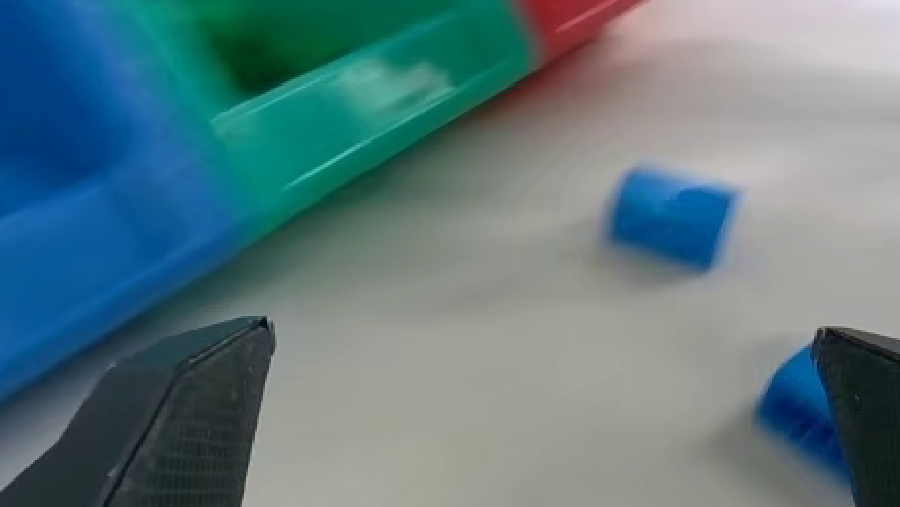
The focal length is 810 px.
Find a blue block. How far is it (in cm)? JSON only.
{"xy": [675, 216], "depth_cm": 21.7}
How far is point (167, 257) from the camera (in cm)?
16.6
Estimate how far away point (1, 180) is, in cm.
19.6
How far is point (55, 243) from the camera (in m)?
0.15
